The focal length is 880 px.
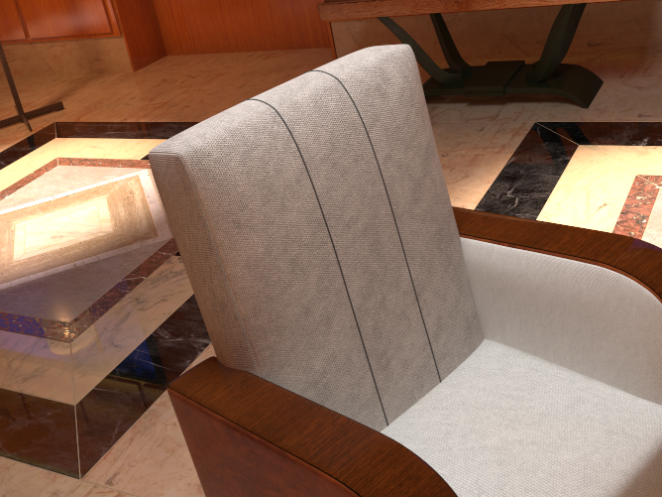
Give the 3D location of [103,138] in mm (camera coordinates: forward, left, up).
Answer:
(4551, 1201, 578)

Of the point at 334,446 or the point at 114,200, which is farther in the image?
the point at 114,200

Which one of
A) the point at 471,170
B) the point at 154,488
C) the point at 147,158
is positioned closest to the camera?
the point at 154,488

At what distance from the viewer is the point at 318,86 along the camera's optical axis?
1.47 m

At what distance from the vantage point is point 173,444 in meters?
2.24

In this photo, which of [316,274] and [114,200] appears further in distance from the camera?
[114,200]

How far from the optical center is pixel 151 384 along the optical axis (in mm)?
2493

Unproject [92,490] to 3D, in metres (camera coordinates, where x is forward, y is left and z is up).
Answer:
(2.15, 0.58, -0.58)

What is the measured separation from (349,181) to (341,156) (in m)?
0.04

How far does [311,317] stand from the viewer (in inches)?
57.4

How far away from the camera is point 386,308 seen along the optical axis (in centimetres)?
156

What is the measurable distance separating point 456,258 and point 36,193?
2.82 metres

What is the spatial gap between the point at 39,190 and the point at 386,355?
289cm

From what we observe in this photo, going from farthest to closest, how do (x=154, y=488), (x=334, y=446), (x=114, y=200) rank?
(x=114, y=200), (x=154, y=488), (x=334, y=446)

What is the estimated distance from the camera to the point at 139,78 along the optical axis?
18.1 feet

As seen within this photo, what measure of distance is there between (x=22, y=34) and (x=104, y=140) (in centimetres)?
194

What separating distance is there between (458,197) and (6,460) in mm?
1732

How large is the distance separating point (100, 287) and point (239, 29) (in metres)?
2.93

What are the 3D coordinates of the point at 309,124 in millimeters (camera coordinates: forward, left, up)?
(1432, 35, 203)

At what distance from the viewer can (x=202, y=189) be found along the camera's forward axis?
132 centimetres

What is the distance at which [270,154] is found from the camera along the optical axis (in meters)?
1.38

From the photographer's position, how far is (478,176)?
3.31 m

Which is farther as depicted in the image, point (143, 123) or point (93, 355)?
point (143, 123)
